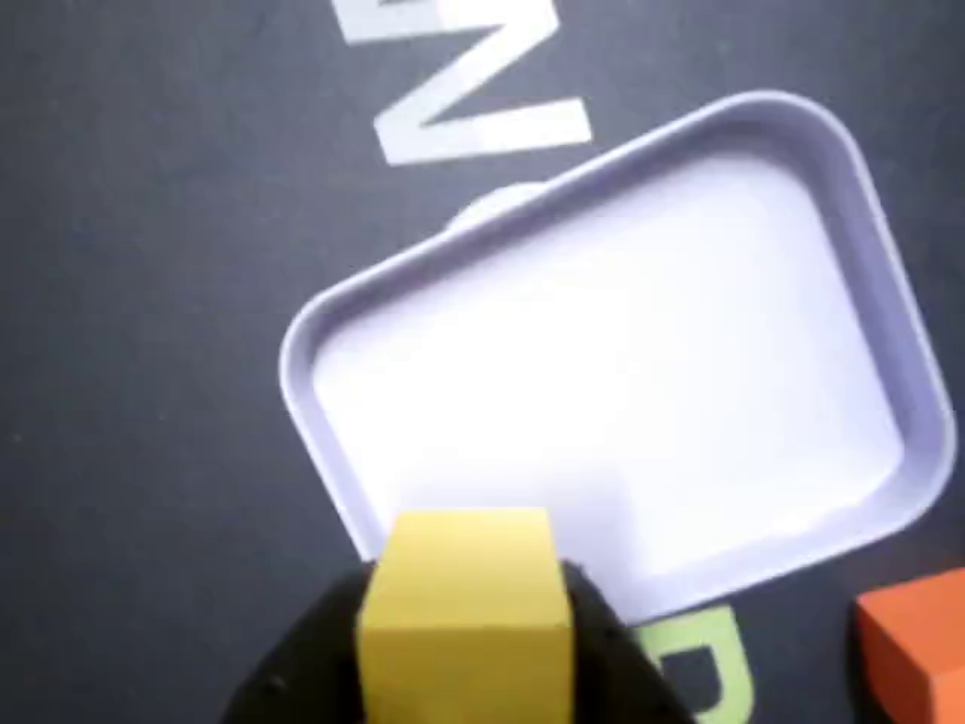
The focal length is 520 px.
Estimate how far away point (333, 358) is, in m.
0.110
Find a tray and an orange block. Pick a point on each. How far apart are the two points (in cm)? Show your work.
Tray: at (671, 353), depth ≈ 10.6 cm
Orange block: at (912, 622), depth ≈ 10.2 cm
Gap in the image plane ≈ 7.1 cm
Depth gap = 10.6 - 10.2 = 0.4 cm
Distance = √(gap in the image plane² + depth gap²) = √(7.1² + 0.4²) = 7.1 cm
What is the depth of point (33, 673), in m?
0.132
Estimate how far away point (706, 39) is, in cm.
9.6
